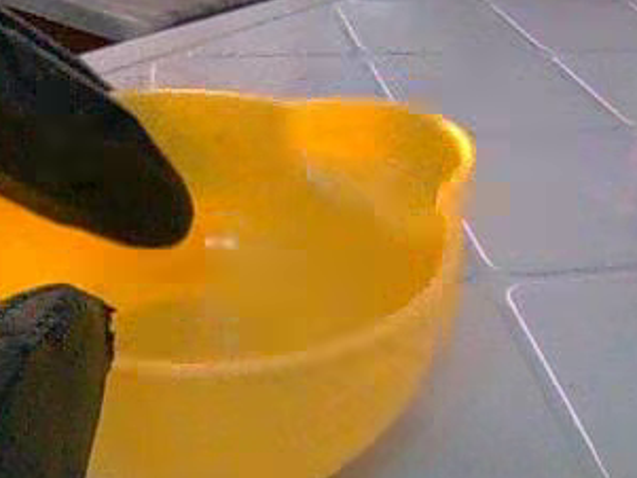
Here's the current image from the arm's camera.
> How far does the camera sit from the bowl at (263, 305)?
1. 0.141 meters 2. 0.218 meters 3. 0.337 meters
2
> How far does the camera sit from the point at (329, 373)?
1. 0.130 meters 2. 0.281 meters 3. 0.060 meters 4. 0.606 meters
1
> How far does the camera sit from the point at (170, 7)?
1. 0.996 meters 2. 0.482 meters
2
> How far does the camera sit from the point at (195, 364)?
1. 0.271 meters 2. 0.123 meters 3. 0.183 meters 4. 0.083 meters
2
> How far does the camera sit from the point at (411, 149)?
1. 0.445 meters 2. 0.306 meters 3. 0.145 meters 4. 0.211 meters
4
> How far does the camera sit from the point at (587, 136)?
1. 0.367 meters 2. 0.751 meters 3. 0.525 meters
1
